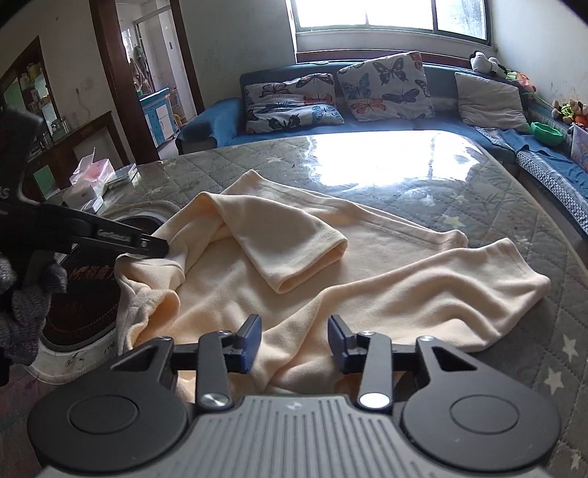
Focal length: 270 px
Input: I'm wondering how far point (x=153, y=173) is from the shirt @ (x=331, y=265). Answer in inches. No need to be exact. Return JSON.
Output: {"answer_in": 18}
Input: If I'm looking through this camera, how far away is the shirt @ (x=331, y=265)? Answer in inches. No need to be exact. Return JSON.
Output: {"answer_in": 9}
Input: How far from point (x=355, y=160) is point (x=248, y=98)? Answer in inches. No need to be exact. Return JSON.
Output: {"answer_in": 64}
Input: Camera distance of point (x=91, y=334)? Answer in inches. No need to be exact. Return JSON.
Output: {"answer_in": 9}
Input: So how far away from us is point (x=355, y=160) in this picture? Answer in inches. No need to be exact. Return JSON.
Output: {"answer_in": 15}
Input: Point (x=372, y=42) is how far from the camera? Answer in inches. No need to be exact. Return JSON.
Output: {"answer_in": 74}
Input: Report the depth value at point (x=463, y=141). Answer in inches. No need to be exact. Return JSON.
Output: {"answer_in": 16}
